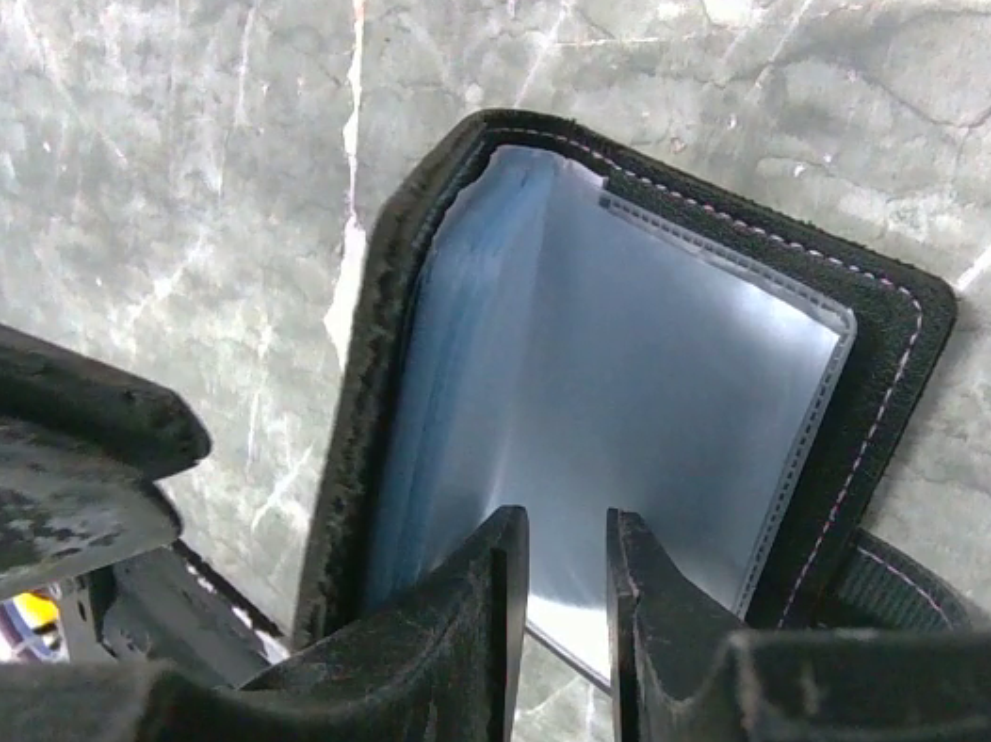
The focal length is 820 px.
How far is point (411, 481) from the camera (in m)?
0.132
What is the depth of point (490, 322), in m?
0.142
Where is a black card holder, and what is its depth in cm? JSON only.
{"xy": [720, 328], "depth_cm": 13.1}
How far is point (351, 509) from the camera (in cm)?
12.9
